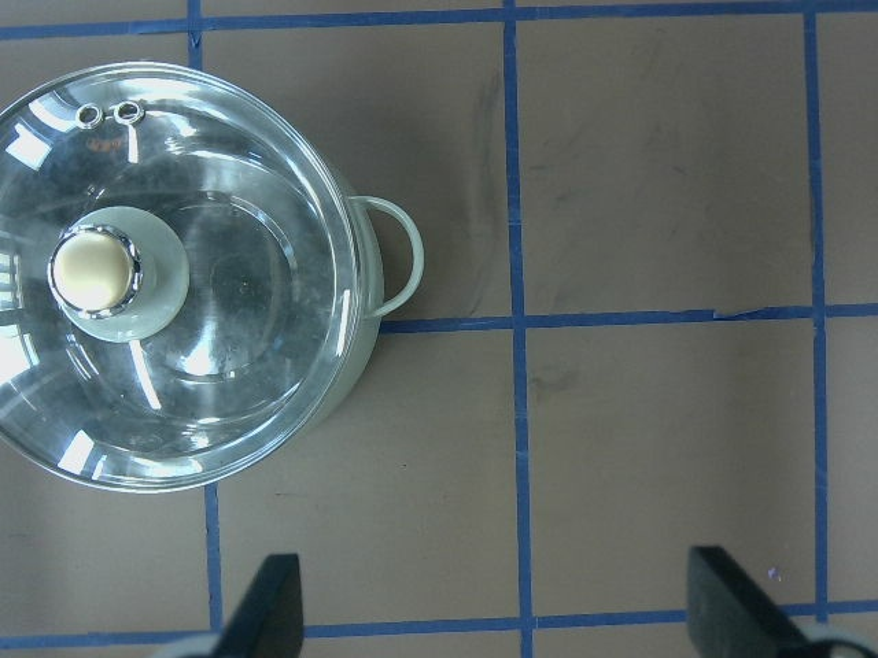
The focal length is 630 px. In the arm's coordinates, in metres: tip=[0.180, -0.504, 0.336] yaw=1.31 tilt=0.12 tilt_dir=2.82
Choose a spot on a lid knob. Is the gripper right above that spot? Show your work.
Lid knob: pixel (92, 266)
Going straight down, the gripper lands at: (456, 413)
Offset right in the image ≈ -0.174 m
Offset up in the image ≈ 0.094 m
Image right, in the arm's axes = (cos(yaw), sin(yaw)) = (cos(1.31), sin(1.31)) = (0.258, 0.966)
Image up, in the arm's axes = (-sin(yaw), cos(yaw)) = (-0.966, 0.258)
Move = offset right × image right + offset up × image up = -0.174 × (0.258, 0.966) + 0.094 × (-0.966, 0.258) = (-0.136, -0.144) m
Goal = tip + move = (0.180, -0.504) + (-0.136, -0.144) = (0.044, -0.648) m
Length of the move = √((-0.136)² + (-0.144)²) = 0.198 m
Lined up (within 0.02 m)? 0.198 ≥ 0.02, so no
